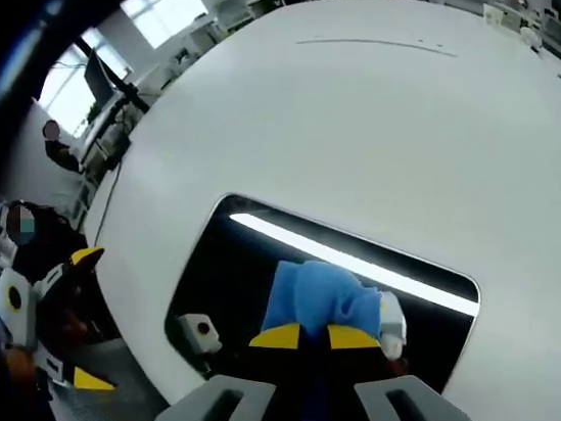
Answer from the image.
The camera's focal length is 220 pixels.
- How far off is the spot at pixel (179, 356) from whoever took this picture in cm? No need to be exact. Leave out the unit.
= 16
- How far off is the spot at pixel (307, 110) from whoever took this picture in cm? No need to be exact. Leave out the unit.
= 22
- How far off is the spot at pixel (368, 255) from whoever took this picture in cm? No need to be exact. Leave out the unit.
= 13
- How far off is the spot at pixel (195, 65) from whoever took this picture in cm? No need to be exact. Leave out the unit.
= 56
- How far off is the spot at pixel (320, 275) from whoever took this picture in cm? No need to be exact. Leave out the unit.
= 11
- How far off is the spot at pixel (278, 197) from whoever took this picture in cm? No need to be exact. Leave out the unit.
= 18
